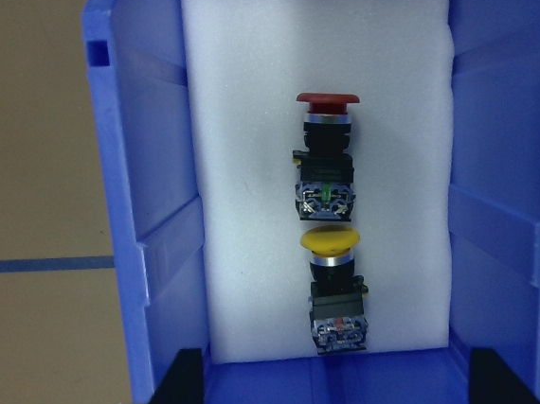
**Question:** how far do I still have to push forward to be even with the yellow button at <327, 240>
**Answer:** 0.120m more.

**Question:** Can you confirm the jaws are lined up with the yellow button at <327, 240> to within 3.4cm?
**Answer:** Yes

